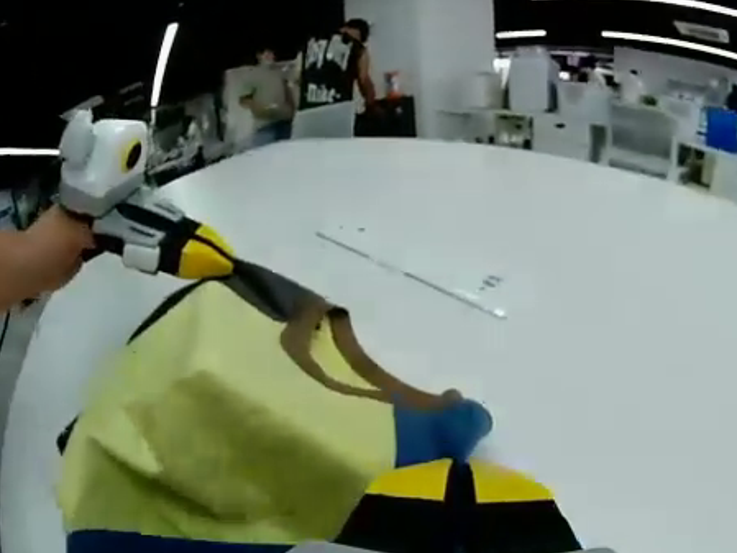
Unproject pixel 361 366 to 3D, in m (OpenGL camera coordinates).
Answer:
(-0.005, -0.058, -0.219)

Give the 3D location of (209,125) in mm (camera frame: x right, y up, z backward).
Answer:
(-2664, 2384, -4809)

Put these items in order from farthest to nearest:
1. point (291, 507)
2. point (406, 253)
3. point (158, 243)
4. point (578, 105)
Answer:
point (578, 105)
point (406, 253)
point (158, 243)
point (291, 507)

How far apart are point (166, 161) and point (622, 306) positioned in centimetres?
575.8

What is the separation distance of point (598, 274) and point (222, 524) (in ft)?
1.115

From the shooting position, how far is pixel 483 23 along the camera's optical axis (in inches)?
95.46

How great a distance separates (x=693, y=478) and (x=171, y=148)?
599.3 centimetres

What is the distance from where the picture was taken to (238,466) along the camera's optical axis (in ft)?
0.441

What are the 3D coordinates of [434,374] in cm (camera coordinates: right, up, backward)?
(4.0, -6.2, -21.0)

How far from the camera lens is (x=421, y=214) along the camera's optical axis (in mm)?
454

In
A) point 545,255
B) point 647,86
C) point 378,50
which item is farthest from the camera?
point 647,86

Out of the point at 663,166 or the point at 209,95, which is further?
the point at 209,95

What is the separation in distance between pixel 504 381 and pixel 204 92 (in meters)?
6.017

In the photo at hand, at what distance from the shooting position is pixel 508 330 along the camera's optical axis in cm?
23.1

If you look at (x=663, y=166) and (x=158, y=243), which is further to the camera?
(x=663, y=166)

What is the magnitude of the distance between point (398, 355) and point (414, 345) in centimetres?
1.4

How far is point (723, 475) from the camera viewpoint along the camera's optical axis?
0.085 m

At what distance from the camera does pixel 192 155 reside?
15.549ft

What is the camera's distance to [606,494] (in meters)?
0.111

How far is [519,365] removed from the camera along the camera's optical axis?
20.1 cm

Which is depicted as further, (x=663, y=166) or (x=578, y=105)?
(x=578, y=105)

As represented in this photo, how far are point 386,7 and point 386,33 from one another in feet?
0.856

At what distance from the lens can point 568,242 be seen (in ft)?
1.082
